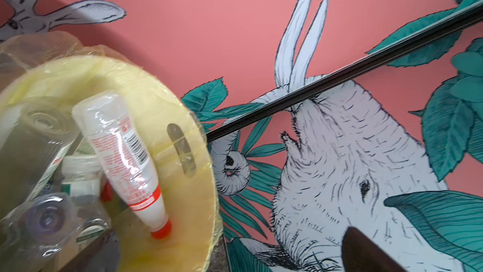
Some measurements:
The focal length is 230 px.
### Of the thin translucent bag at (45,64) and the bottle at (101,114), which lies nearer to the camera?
thin translucent bag

